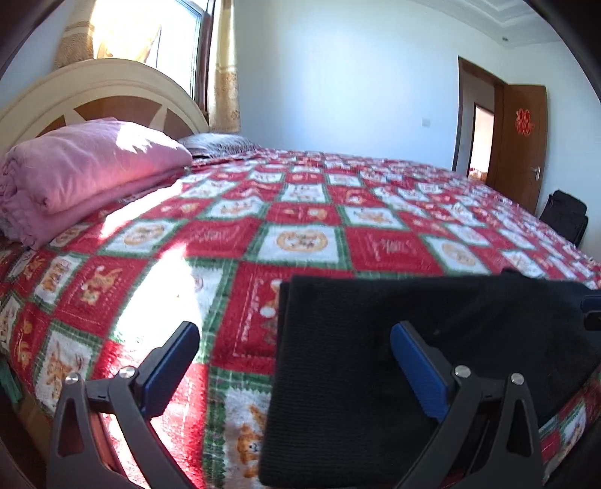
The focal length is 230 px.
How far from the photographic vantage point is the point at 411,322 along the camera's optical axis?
0.415ft

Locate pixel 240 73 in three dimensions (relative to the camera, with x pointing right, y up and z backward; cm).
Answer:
(-54.4, 186.4, -175.2)

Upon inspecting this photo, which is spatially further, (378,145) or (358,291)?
(378,145)

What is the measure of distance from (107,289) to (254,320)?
14.6 centimetres

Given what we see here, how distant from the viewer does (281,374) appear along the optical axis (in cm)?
10.2

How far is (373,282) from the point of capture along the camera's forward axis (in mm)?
145

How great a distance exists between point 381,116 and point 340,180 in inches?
79.65

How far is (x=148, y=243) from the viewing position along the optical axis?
0.722 feet

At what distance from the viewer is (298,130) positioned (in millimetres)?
2068

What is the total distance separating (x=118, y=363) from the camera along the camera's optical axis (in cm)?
11.1

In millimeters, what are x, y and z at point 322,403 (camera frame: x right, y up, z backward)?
(13, -67, -89)

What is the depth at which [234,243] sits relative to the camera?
222 millimetres

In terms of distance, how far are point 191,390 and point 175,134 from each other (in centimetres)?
139.2

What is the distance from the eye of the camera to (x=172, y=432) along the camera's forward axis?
8.6 centimetres

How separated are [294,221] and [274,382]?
21.0cm

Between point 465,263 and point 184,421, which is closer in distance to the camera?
point 184,421

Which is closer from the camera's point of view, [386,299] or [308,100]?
[386,299]

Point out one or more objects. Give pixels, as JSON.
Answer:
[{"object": "dark bag", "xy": [564, 218]}, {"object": "cream headboard", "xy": [94, 90]}, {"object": "wooden door", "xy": [522, 143]}, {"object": "folded pink blanket", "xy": [83, 173]}]
